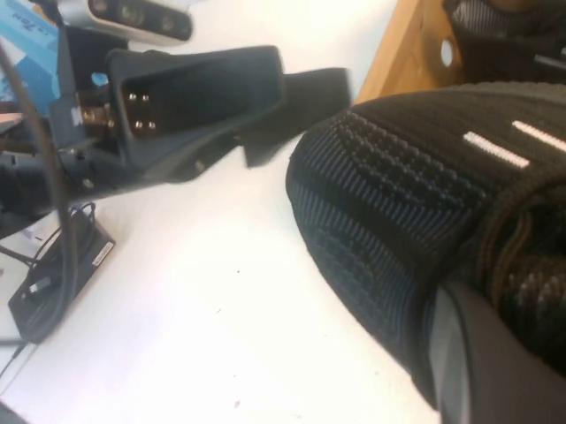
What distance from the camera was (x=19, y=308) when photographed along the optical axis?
835 mm

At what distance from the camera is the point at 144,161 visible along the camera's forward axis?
22.7cm

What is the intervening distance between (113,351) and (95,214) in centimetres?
29.1

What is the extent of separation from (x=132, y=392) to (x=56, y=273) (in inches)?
10.70

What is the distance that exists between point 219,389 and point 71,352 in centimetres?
30.0

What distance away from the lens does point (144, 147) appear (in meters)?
0.227

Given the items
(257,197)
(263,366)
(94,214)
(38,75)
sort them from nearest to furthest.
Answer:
(263,366) → (257,197) → (94,214) → (38,75)

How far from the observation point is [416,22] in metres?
0.485

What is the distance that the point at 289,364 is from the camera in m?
0.528

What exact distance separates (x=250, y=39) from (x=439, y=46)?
47.4 cm

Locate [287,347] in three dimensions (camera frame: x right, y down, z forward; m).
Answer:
(0.013, 0.132, 0.541)

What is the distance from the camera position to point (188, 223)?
74.0 cm

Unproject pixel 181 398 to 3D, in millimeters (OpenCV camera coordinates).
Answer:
(-102, 198, 585)

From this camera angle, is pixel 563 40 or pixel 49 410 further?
pixel 49 410

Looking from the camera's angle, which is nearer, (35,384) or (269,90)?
(269,90)

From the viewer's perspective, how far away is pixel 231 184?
2.400 ft

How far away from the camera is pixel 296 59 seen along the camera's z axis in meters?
0.799

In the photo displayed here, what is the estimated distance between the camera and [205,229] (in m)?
0.712

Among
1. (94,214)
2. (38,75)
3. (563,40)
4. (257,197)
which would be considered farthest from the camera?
(38,75)

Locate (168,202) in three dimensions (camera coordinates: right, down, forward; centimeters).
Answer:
(-16.0, -2.3, 79.3)

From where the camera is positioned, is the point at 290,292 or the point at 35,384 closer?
the point at 290,292

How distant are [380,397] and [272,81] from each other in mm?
333

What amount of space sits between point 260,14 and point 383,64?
0.531 m
